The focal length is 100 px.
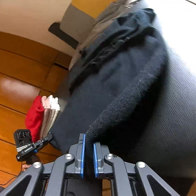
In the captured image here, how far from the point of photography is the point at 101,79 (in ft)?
0.844

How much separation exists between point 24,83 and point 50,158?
962mm

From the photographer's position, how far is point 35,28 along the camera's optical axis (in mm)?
1060

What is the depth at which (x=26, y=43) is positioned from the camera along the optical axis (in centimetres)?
116.7

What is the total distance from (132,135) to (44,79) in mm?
1355

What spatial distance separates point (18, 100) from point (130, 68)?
4.048ft

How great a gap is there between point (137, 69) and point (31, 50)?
5.319 feet

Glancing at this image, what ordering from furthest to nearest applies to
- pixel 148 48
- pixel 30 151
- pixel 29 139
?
1. pixel 29 139
2. pixel 30 151
3. pixel 148 48

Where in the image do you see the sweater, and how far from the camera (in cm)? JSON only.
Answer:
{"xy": [113, 85], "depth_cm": 21.4}

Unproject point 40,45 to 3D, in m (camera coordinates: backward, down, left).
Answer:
(-1.329, -0.894, 0.890)

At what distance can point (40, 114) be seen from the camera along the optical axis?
1.657ft

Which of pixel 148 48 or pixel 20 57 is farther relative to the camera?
pixel 20 57

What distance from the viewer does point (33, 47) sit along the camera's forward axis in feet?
4.057

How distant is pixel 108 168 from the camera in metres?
0.070

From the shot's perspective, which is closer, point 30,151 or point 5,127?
point 30,151

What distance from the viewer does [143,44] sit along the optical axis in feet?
0.584

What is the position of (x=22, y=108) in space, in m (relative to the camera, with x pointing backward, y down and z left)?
(-0.941, 0.101, 0.860)

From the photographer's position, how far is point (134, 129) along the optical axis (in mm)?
134
